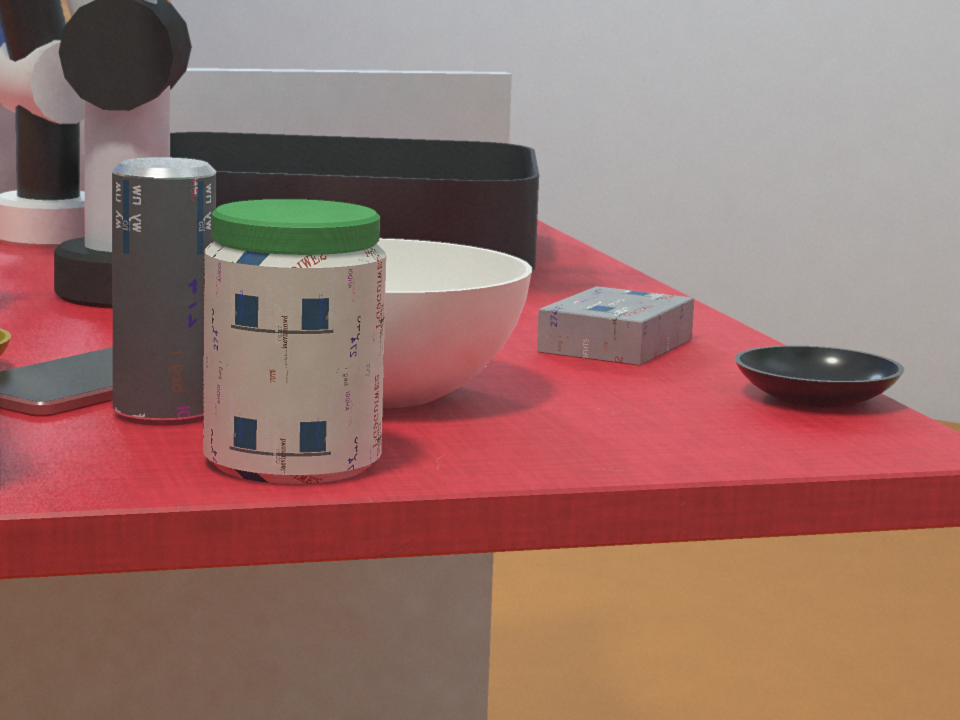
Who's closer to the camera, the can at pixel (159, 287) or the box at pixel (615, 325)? The can
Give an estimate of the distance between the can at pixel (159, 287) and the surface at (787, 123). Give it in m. About 2.99 metres
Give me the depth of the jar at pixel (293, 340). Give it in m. About 0.97 metres
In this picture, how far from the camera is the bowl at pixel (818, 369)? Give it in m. About 1.24 metres
